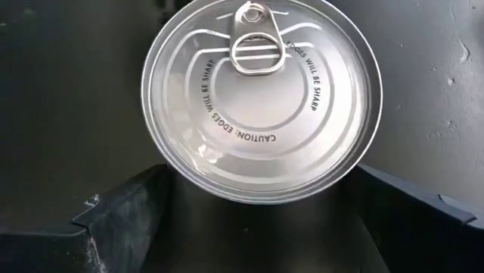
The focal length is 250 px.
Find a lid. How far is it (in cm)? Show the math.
Position in the image: (261, 88)
Endpoints: (143, 101), (380, 101)
Apparent size = 380 − 143 = 237 px
Real size ≈ 8.6 cm
Depth = focal length × real size ÷ apparent size = 250 × 8.6 ÷ 237 = 9.1 cm
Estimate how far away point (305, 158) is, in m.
0.086
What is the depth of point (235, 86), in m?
0.090
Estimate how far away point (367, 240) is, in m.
0.104
